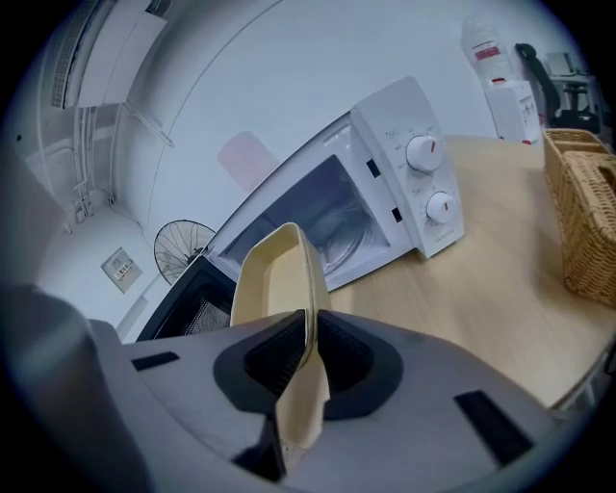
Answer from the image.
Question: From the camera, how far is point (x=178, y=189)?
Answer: 43 in.

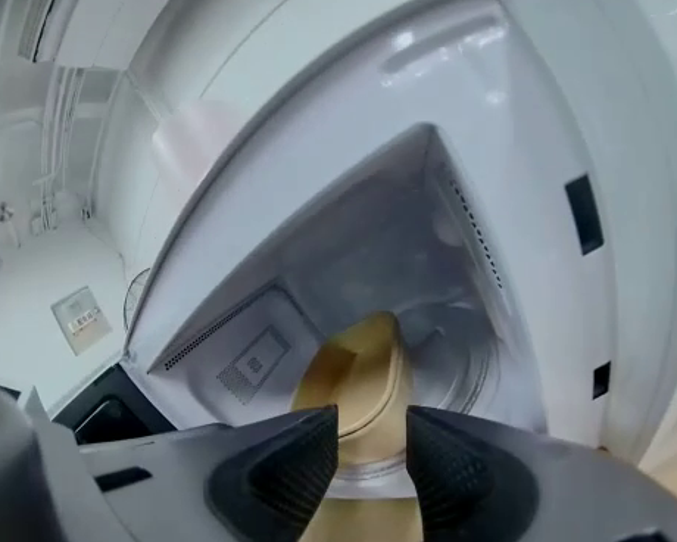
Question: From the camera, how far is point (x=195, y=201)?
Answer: 3 in.

